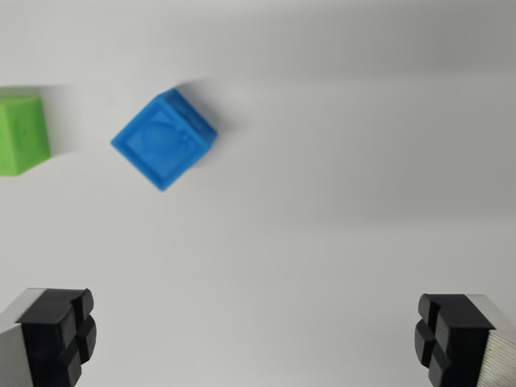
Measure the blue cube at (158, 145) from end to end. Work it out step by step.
True size ≈ 6.9 cm
Edge pixels: (136, 167), (195, 110)
Size in the image = √((195 − 136)² + (167 − 110)²) = 82 px
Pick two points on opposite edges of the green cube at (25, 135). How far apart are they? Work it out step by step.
True size ≈ 5.9 cm
Edge pixels: (25, 97), (25, 170)
Size in the image = 170 − 97 = 73 px
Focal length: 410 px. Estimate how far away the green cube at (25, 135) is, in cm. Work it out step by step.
Depth = focal length × true size ÷ size in the image = 410 × 5.9 ÷ 73 = 33.1 cm
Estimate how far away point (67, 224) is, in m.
0.387
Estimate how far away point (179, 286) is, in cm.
40.8
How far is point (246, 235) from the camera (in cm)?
38.8
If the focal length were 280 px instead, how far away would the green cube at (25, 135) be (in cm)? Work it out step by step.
Depth = focal length × true size ÷ size in the image = 280 × 5.9 ÷ 73 = 22.6 cm
